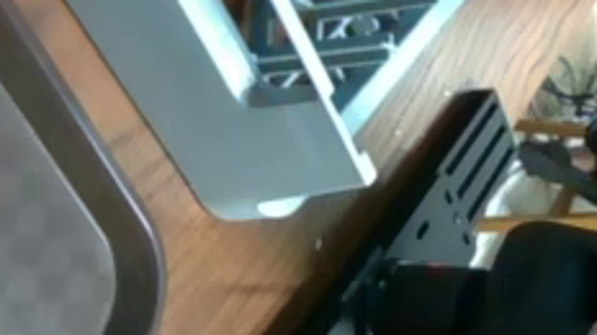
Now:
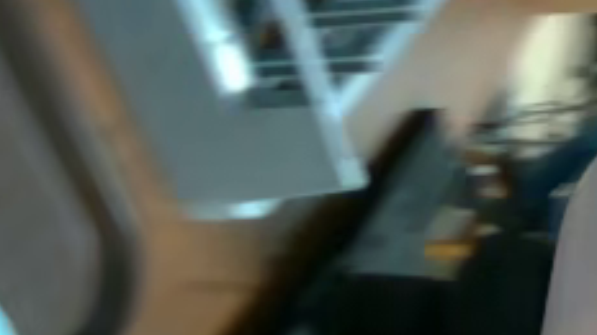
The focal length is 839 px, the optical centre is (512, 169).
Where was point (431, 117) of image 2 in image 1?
[486, 98]
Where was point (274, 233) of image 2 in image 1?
[309, 230]
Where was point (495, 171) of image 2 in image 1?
[584, 144]
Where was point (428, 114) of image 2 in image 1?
[483, 95]
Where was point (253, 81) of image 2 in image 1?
[255, 79]
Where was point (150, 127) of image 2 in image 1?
[166, 130]
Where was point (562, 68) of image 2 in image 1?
out of view
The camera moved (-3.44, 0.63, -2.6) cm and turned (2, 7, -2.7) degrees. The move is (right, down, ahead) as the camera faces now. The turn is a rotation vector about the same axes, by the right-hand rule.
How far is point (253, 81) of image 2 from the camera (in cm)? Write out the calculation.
Match in image 1: (255, 79)
Lens distortion: small
With the camera's turn undone = (255, 79) rotated by (-2, -7, 2.7) degrees = (143, 90)
Shift in x = 143 - 253 = -110 px
Pixels from centre = 143 - 512 = -369 px
Depth = (focal length · move right - pixels from centre · move ahead) / shift = (839 · (-3.44) - (-369) · (-2.6)) / (-110) = (-2886.16 - 959.4) / (-110) = -3845.56 / (-110) = 35.0 cm
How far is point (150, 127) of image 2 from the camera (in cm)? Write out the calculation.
Match in image 1: (166, 130)
Lens distortion: small
With the camera's turn undone = (166, 130) rotated by (-2, -7, 2.7) degrees = (41, 138)
Shift in x = 41 - 150 = -109 px
Pixels from centre = 41 - 512 = -471 px
Depth = (focal length · move right - pixels from centre · move ahead) / shift = (839 · (-3.44) - (-471) · (-2.6)) / (-109) = (-2886.16 - 1224.6) / (-109) = -4110.76 / (-109) = 37.7 cm
